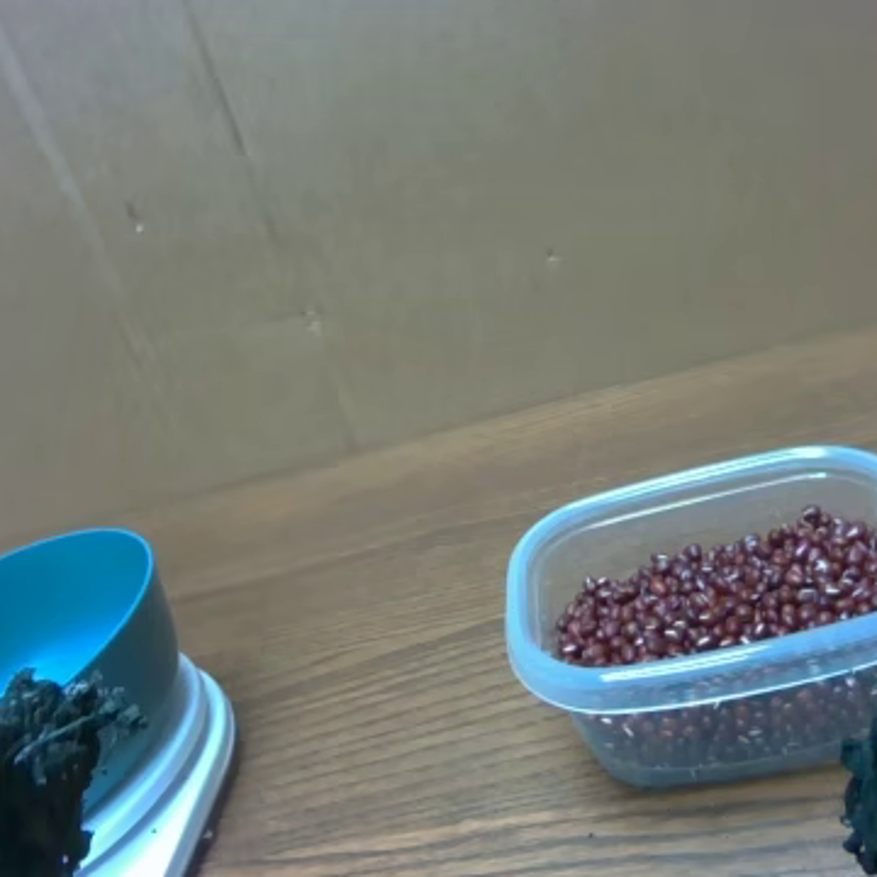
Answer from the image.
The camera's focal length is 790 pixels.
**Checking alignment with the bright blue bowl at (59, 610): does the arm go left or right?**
Left.

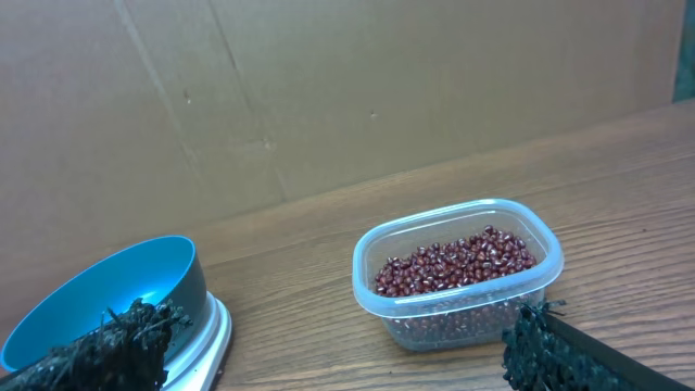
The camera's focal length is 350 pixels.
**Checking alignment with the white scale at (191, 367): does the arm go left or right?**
Left.

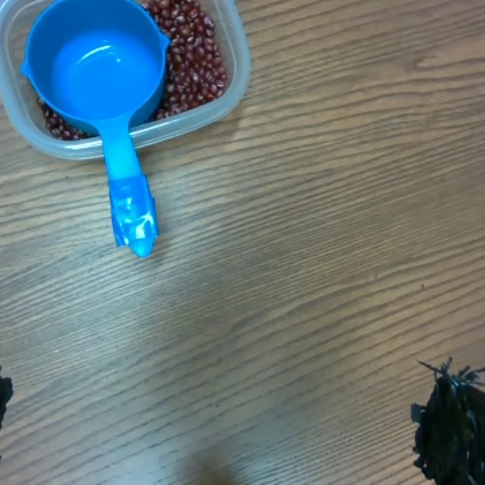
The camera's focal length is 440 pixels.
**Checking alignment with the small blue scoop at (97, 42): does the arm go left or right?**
Left.

